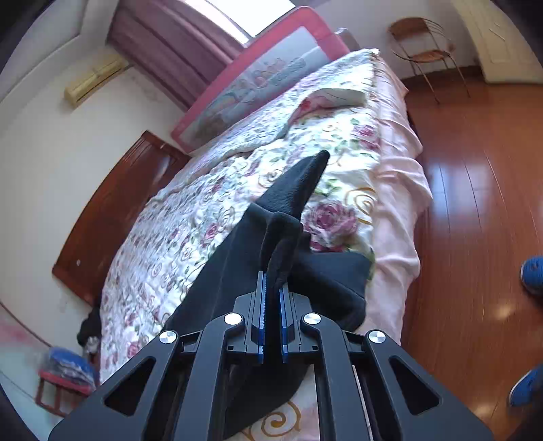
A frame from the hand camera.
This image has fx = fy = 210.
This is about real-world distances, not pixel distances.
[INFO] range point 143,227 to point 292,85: 1.31 m
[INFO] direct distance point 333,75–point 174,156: 1.91 m
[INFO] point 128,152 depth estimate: 1.71 m
